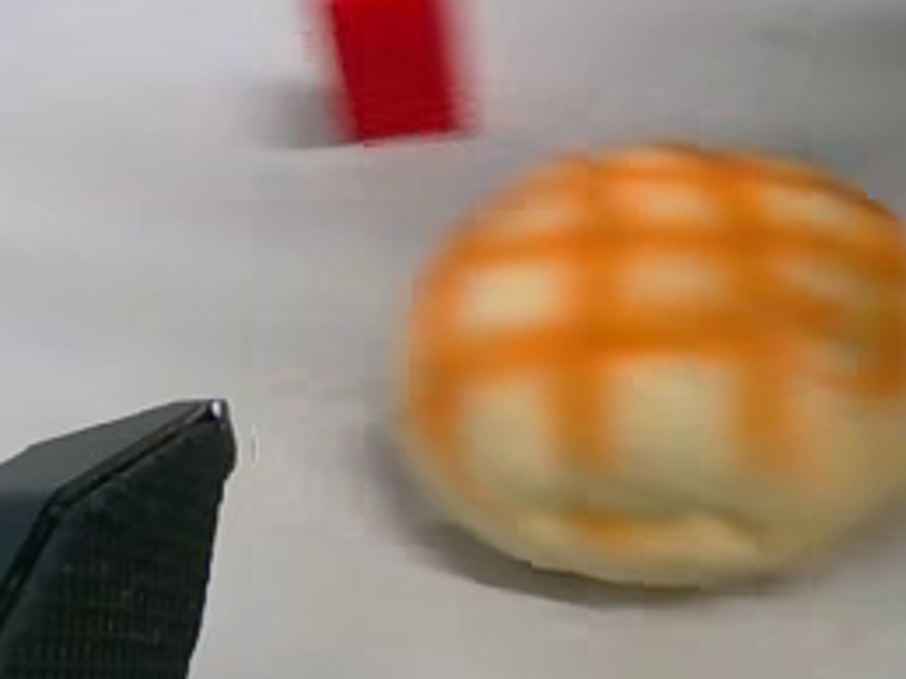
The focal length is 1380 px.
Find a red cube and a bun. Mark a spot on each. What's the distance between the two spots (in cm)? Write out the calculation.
Red cube: pixel (390, 29), depth ≈ 30.1 cm
Bun: pixel (669, 362), depth ≈ 19.8 cm
Difference in the image plane ≈ 9.2 cm
Depth difference = 30.1 − 19.8 = 10.3 cm
Straight-line distance = √(difference in the image plane² + depth difference²) = √(9.2² + 10.3²) = 13.8 cm
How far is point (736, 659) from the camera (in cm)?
20.1
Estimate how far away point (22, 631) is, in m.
0.07
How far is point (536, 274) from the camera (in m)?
0.21
